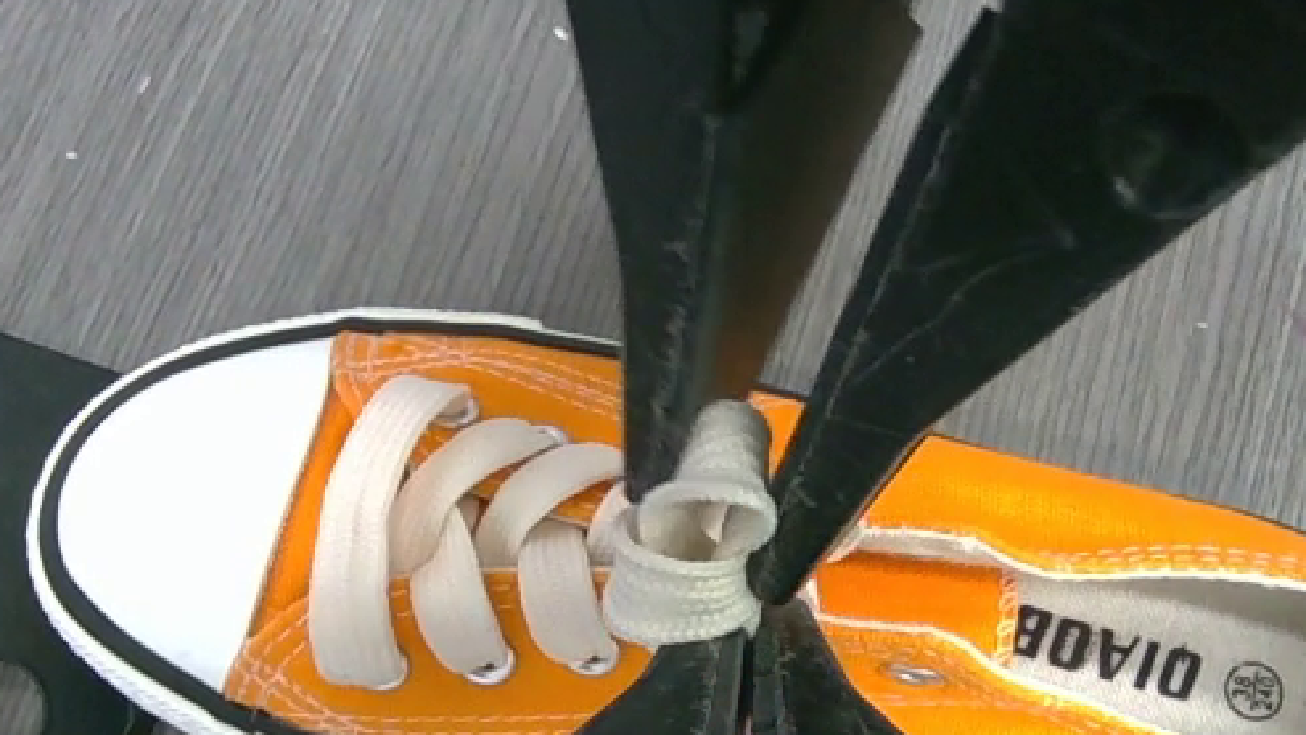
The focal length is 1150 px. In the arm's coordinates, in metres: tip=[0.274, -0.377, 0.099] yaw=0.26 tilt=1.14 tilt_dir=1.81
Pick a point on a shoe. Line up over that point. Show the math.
Shoe: at (323, 532)
Spot straight below the gripper: (739, 617)
Error right in the picture ≈ -0.062 m
Error up in the picture ≈ 0.015 m
Picture right, in the arm's axes = (cos(yaw), sin(yaw)) = (cos(0.26), sin(0.26)) = (0.966, 0.257)
Picture up, in the arm's axes = (-sin(yaw), cos(yaw)) = (-0.257, 0.966)
Move = error right * picture right + error up * picture up = -0.062 * (0.966, 0.257) + 0.015 * (-0.257, 0.966) = (-0.064, -0.001) m
Target = tip + move = (0.274, -0.377) + (-0.064, -0.001) = (0.210, -0.378) m
Length of the move = sqrt((-0.064)^2 + (-0.001)^2) = 0.064 m
Lined up already (within 0.02 m)? 0.064 >= 0.02, so no
